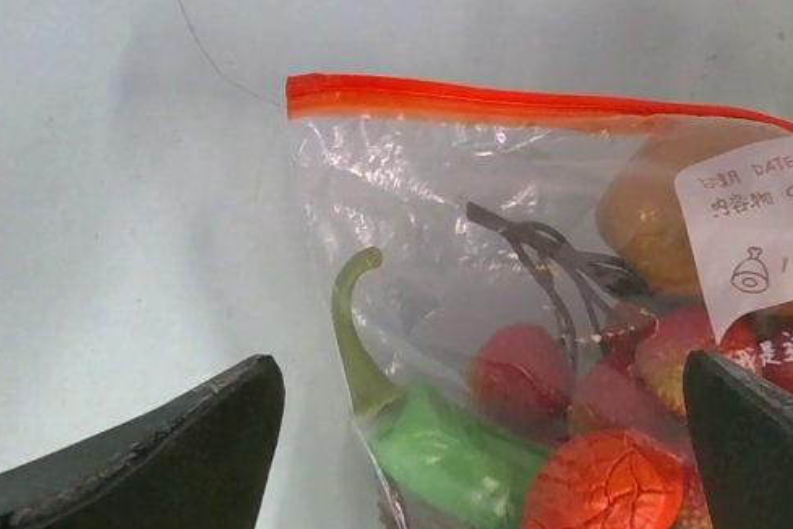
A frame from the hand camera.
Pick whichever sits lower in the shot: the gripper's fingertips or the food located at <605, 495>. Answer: the food located at <605, 495>
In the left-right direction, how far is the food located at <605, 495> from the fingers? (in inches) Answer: right by 1.3 inches
